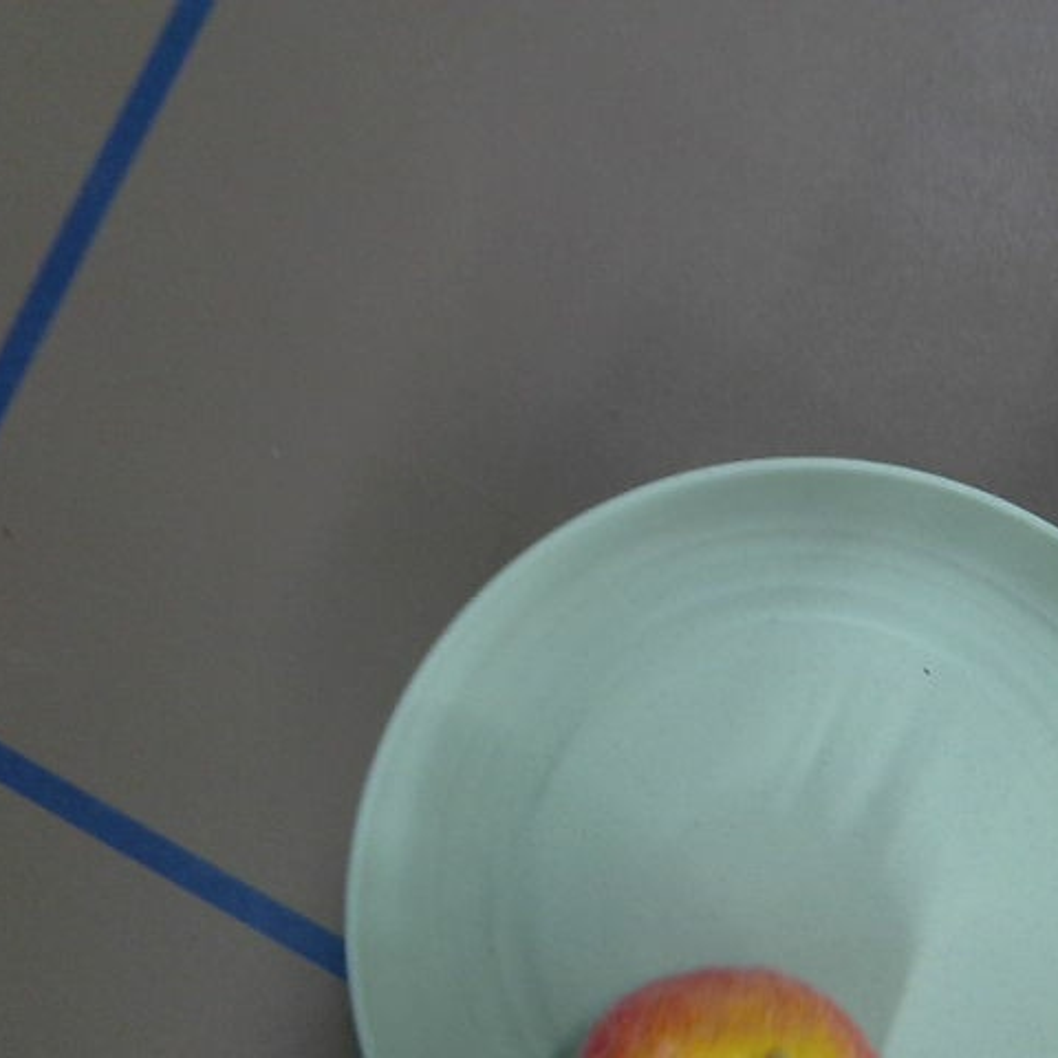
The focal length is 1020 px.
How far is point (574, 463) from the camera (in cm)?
27.5
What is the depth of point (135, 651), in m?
0.28
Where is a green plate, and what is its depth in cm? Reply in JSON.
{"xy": [827, 721], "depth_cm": 26.5}
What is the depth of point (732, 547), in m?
0.26
